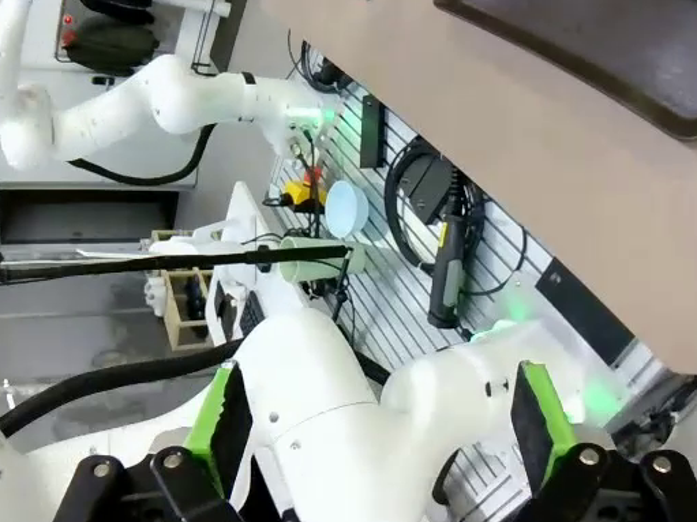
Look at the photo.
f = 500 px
Question: nearer the camera? the surface at x=527, y=285 or the dark tray located at x=613, y=21
Answer: dark tray located at x=613, y=21

Question: is the surface at x=115, y=211 more distant from the lens than the surface at x=487, y=33
Answer: yes

Question: depth from camera for the surface at x=577, y=38
Report lengths in m. Just the number.
Answer: 0.41

Question: Judge whether the surface at x=47, y=45 lies more than 1 m away from the camera.
Answer: yes

Question: How much distance separates the camera from the surface at x=236, y=18 in m? Just the number.
Answer: 3.70

